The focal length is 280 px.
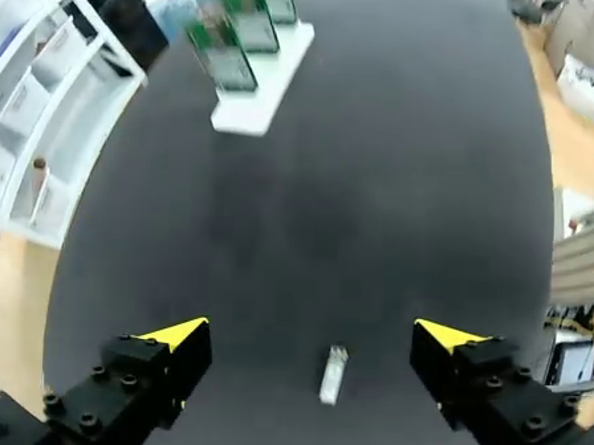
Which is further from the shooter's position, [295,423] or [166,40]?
[166,40]

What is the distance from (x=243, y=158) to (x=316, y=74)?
16.0 centimetres

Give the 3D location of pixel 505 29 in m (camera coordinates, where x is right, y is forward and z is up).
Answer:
(0.410, 0.334, 0.388)

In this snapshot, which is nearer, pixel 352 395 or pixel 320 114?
pixel 352 395

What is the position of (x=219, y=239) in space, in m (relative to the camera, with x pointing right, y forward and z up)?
(-0.086, 0.300, -0.018)

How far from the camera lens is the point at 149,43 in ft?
4.49

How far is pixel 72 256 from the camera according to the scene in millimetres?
338

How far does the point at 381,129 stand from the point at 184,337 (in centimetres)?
30.2

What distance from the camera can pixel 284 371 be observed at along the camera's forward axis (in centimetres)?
24.6

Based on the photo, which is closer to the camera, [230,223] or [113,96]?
[230,223]

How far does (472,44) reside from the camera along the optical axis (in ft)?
1.09

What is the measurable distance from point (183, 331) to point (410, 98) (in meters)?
0.35

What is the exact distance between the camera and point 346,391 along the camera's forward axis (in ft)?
0.75

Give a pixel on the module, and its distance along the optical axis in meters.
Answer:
(333, 372), 0.230 meters

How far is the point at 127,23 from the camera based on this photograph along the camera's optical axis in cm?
114.4

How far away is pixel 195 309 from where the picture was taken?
28.0 cm

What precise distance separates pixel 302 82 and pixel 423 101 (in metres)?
0.16

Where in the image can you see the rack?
(259,97)

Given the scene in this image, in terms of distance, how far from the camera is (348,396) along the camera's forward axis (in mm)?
227
